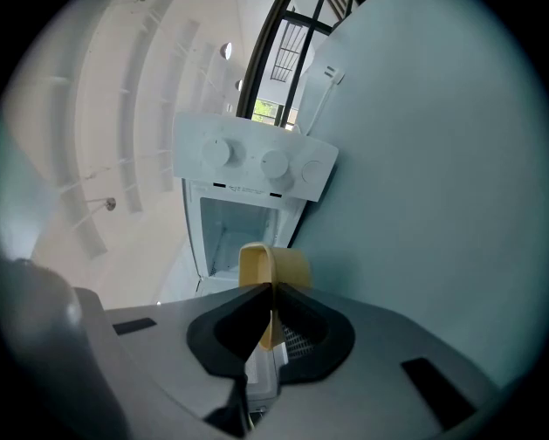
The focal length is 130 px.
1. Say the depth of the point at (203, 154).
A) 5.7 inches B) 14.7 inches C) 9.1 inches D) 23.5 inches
A) 5.7 inches
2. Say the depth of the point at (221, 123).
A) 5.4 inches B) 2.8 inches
A) 5.4 inches
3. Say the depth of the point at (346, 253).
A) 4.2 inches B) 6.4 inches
B) 6.4 inches
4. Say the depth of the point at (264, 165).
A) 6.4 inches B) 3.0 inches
A) 6.4 inches
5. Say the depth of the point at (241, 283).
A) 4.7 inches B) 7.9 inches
B) 7.9 inches
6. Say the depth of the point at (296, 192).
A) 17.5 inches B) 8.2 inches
B) 8.2 inches
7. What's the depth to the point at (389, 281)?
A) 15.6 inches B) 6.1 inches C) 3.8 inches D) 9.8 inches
C) 3.8 inches
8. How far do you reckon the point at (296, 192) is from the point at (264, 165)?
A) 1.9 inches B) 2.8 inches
B) 2.8 inches
